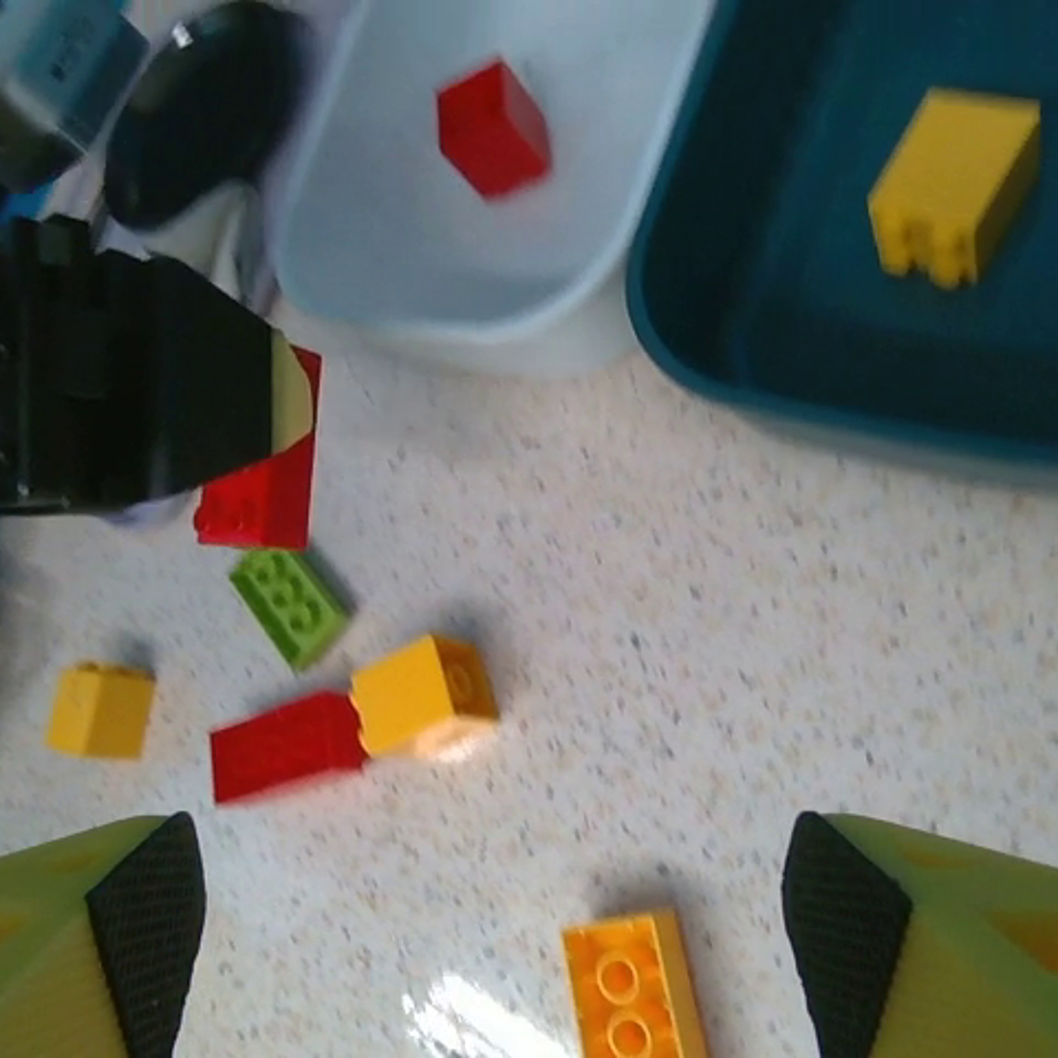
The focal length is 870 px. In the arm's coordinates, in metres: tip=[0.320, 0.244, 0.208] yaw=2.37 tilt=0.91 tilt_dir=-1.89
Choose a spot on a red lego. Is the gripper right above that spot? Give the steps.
Red lego: pixel (492, 133)
Spot straight below the gripper: (822, 840)
Offset right in the image ≈ -0.081 m
Offset up in the image ≈ 0.267 m
Image right, in the arm's axes = (cos(yaw), sin(yaw)) = (cos(2.37), sin(2.37)) = (-0.717, 0.697)
Image up, in the arm's axes = (-sin(yaw), cos(yaw)) = (-0.697, -0.717)
Move = offset right × image right + offset up × image up = -0.081 × (-0.717, 0.697) + 0.267 × (-0.697, -0.717) = (-0.128, -0.248) m
New position = tip + move = (0.320, 0.244) + (-0.128, -0.248) = (0.192, -0.004) m
Distance to move = √((-0.128)² + (-0.248)²) = 0.279 m
Lined up (within 0.02 m)? 0.279 ≥ 0.02, so no
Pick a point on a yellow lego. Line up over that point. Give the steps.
Yellow lego: pixel (953, 186)
Spot straight below the gripper: (822, 840)
Offset right in the image ≈ 0.067 m
Offset up in the image ≈ 0.178 m
Image right, in the arm's axes = (cos(yaw), sin(yaw)) = (cos(2.37), sin(2.37)) = (-0.717, 0.697)
Image up, in the arm's axes = (-sin(yaw), cos(yaw)) = (-0.697, -0.717)
Move = offset right × image right + offset up × image up = 0.067 × (-0.717, 0.697) + 0.178 × (-0.697, -0.717) = (-0.172, -0.081) m
New position = tip + move = (0.320, 0.244) + (-0.172, -0.081) = (0.148, 0.163) m
Distance to move = √((-0.172)² + (-0.081)²) = 0.190 m
Lined up to begin with (within 0.02 m)? 0.190 ≥ 0.02, so no
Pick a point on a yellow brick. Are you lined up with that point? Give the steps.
Yellow brick: pixel (102, 699)
Spot straight below the gripper: (822, 840)
Offset right in the image ≈ -0.301 m
Offset up in the image ≈ 0.063 m
Image right, in the arm's axes = (cos(yaw), sin(yaw)) = (cos(2.37), sin(2.37)) = (-0.717, 0.697)
Image up, in the arm's axes = (-sin(yaw), cos(yaw)) = (-0.697, -0.717)
Move = offset right × image right + offset up × image up = -0.301 × (-0.717, 0.697) + 0.063 × (-0.697, -0.717) = (0.172, -0.255) m
New position = tip + move = (0.320, 0.244) + (0.172, -0.255) = (0.492, -0.011) m
Distance to move = √(0.172² + (-0.255)²) = 0.308 m
Lined up (within 0.02 m)? 0.308 ≥ 0.02, so no
